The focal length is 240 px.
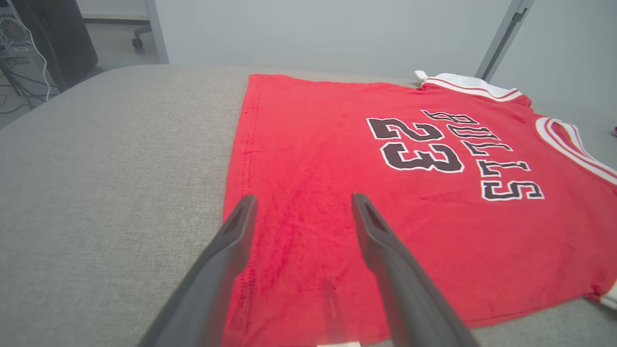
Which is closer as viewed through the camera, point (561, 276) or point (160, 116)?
point (561, 276)

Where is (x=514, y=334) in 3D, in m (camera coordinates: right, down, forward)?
(0.130, 0.105, 0.141)

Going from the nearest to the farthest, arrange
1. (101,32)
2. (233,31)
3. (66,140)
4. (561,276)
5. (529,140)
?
(561,276)
(66,140)
(529,140)
(233,31)
(101,32)

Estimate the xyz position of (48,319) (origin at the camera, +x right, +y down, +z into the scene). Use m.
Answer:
(-0.144, 0.085, 0.122)

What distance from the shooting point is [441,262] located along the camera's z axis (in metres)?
0.162

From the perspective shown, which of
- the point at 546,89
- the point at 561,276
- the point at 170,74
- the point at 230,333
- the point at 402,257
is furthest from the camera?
the point at 546,89

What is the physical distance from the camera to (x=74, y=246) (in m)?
0.148

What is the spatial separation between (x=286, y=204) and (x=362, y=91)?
0.757ft

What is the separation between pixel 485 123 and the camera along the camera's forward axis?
296mm

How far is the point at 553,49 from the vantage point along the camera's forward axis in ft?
2.178

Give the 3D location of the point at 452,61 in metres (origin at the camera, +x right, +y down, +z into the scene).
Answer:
(0.441, -0.319, 0.703)

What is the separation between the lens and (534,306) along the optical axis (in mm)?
150

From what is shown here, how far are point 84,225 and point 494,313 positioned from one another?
0.913ft

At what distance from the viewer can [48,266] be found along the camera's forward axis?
0.138 meters

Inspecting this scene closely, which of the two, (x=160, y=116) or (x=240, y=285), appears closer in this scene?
(x=240, y=285)

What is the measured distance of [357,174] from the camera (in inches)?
8.15

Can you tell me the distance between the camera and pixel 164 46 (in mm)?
675

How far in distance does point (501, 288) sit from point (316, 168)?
15.6 centimetres

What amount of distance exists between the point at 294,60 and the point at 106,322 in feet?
2.311

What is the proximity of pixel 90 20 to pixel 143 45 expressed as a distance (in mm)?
736

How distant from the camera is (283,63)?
70.6 cm

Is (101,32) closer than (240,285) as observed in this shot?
No

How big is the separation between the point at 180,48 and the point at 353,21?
49.4 centimetres
